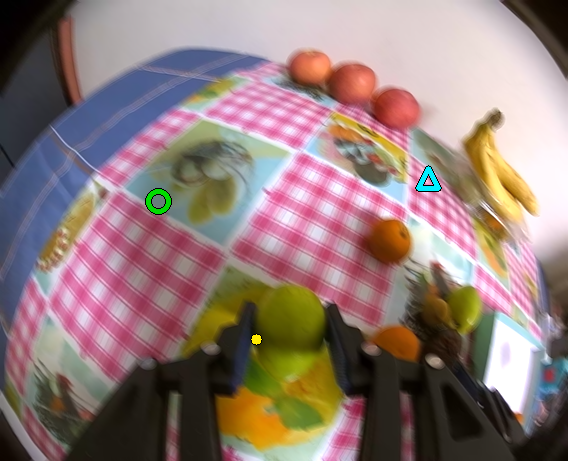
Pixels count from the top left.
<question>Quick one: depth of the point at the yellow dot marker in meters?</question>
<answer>approximately 0.099m</answer>
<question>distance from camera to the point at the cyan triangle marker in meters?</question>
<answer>approximately 0.232m</answer>
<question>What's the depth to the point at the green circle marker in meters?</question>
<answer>approximately 0.148m</answer>
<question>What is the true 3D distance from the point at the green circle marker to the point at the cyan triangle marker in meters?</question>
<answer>approximately 0.303m</answer>
